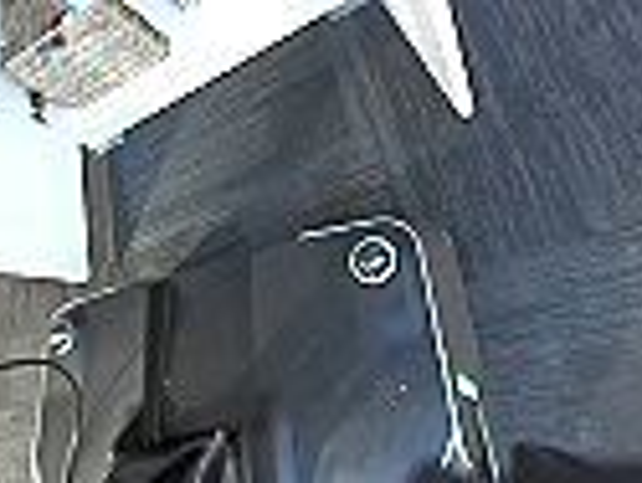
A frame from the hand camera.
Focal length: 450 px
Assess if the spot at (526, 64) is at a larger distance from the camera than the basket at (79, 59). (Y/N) N.
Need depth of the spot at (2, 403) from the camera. 114.0 centimeters.
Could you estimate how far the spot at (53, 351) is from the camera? 71.4 centimeters.
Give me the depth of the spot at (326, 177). 89.2 centimeters.
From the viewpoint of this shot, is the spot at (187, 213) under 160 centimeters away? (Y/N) Y.
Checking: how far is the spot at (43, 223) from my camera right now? 94.6 centimeters.
